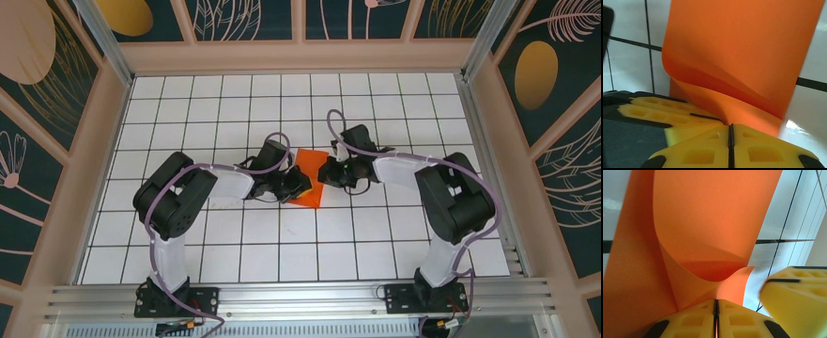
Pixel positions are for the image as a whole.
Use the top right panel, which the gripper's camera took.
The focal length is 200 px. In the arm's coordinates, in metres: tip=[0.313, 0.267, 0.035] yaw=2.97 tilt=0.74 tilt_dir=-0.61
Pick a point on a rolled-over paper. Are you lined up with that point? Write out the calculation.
Rolled-over paper: pixel (752, 16)
Where the gripper would land if lowered straight down: (757, 117)
Gap right in the image ≈ -0.002 m
Gap up in the image ≈ 0.055 m
Image right, in the arm's axes = (cos(yaw), sin(yaw)) = (cos(2.97), sin(2.97)) = (-0.985, 0.171)
Image up, in the arm's axes = (-sin(yaw), cos(yaw)) = (-0.171, -0.985)
Move = gap right × image right + gap up × image up = -0.002 × (-0.985, 0.171) + 0.055 × (-0.171, -0.985) = (-0.007, -0.055) m
New position = tip + move = (0.313, 0.267) + (-0.007, -0.055) = (0.306, 0.212) m
Distance to move = √((-0.007)² + (-0.055)²) = 0.055 m
Lined up (within 0.02 m)? 0.055 ≥ 0.02, so no
